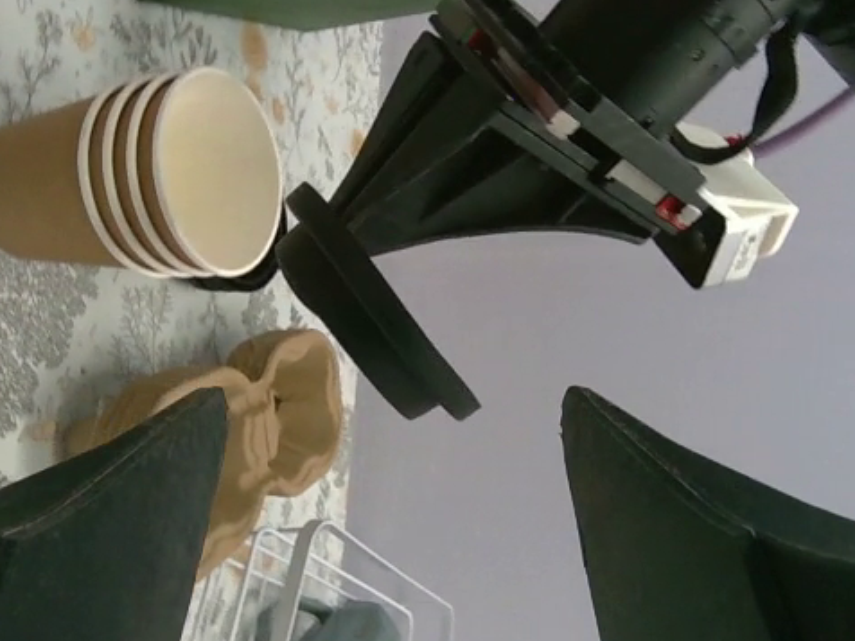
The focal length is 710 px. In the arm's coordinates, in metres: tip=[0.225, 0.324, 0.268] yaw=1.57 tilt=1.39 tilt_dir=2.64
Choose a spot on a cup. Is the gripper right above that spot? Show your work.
Cup: pixel (207, 149)
Where the gripper would land: left of the image
Gap right in the image ≈ 0.108 m
Gap up in the image ≈ 0.116 m
Image right, in the arm's axes = (cos(yaw), sin(yaw)) = (cos(1.57), sin(1.57)) = (0.001, 1.000)
Image up, in the arm's axes = (-sin(yaw), cos(yaw)) = (-1.000, 0.001)
Move = gap right × image right + gap up × image up = 0.108 × (0.001, 1.000) + 0.116 × (-1.000, 0.001) = (-0.116, 0.108) m
Goal = tip + move = (0.225, 0.324) + (-0.116, 0.108) = (0.109, 0.432) m
Length of the move = √((-0.116)² + 0.108²) = 0.158 m
Lined up (within 0.02 m)? 0.158 ≥ 0.02, so no
